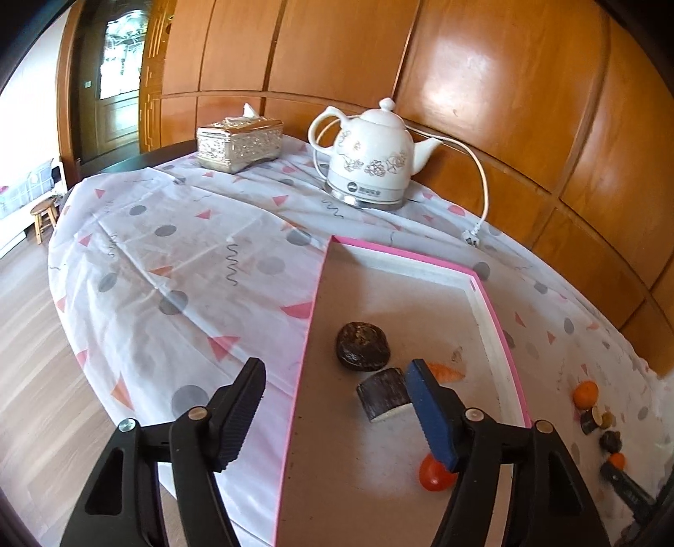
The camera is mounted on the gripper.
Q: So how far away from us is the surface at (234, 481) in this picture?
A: 11.9 centimeters
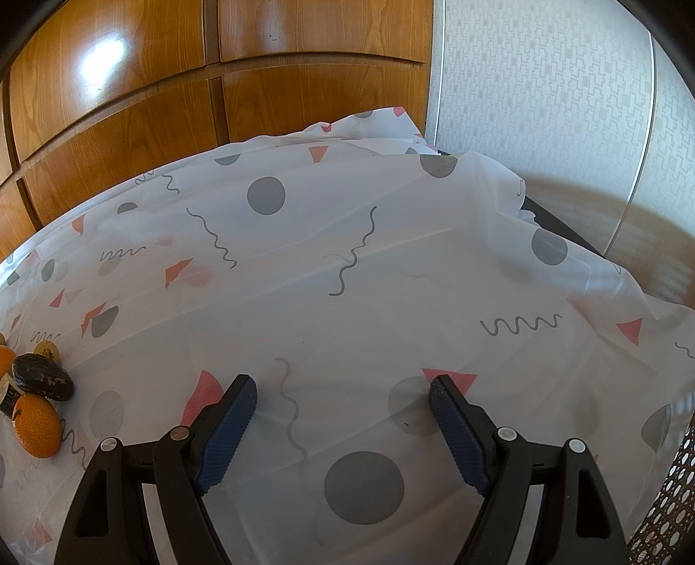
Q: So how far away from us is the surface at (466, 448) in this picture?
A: 6.8 centimeters
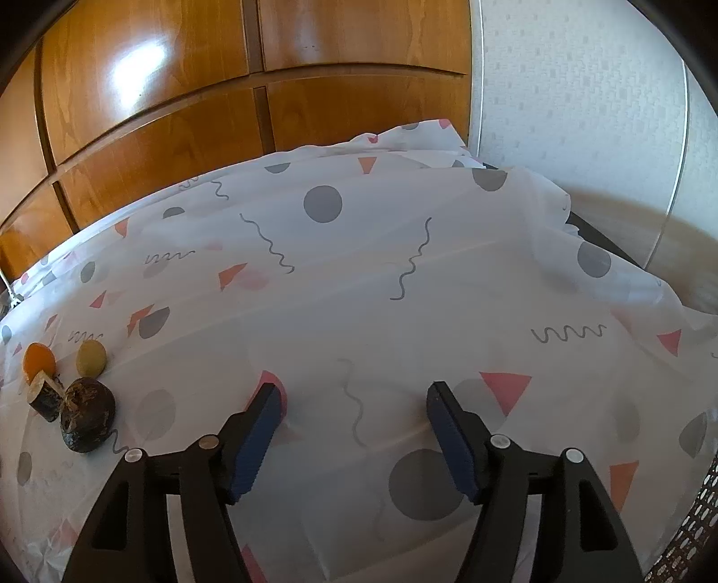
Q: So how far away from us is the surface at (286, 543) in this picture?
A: 7.3 centimeters
